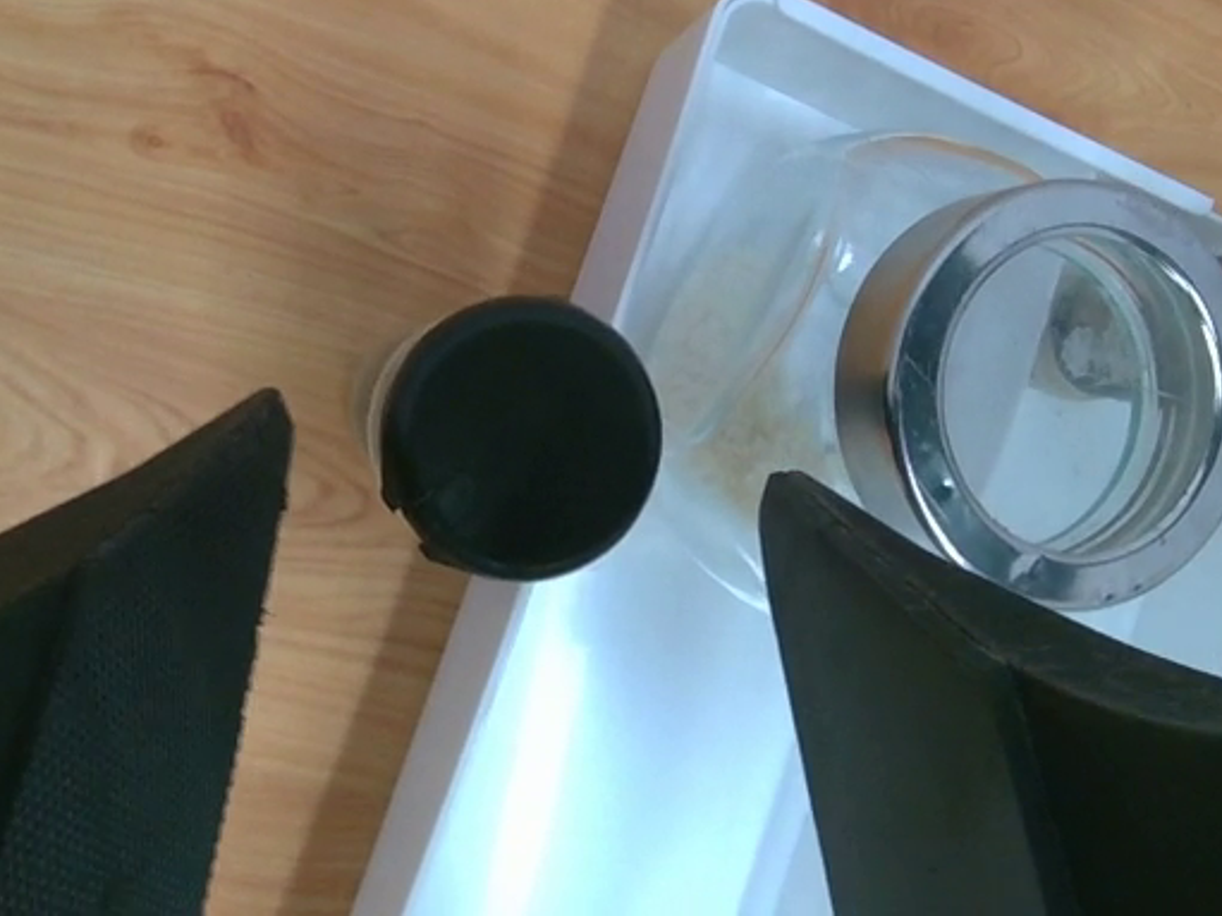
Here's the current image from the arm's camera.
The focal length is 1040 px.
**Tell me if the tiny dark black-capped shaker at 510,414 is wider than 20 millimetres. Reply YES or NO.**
YES

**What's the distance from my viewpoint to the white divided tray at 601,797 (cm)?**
I'd estimate 25.2 centimetres.

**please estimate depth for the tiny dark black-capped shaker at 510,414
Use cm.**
Close to 14.5 centimetres.

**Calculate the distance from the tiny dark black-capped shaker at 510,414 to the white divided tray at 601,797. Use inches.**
Around 5.8 inches, point to point.

